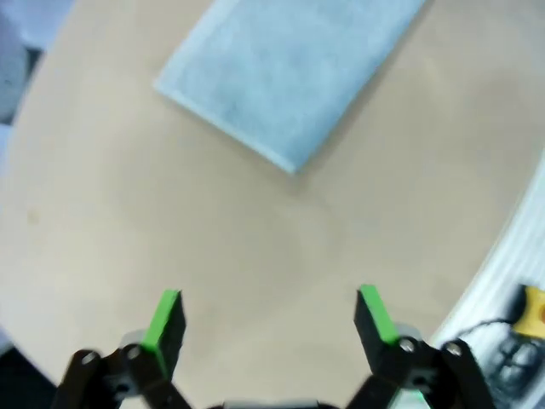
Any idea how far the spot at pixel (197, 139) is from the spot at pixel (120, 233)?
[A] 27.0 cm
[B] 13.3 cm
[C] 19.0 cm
B
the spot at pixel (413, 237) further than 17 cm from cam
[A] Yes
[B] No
A
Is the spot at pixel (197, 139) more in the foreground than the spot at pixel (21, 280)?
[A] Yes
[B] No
A
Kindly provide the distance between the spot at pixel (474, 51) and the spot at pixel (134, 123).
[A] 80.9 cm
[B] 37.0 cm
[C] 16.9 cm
B
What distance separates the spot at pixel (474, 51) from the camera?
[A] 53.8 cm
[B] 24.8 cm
B
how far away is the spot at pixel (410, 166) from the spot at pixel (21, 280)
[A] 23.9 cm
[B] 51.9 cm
B
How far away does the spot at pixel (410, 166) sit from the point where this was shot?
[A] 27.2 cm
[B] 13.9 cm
A
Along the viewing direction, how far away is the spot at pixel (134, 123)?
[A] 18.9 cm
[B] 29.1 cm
B
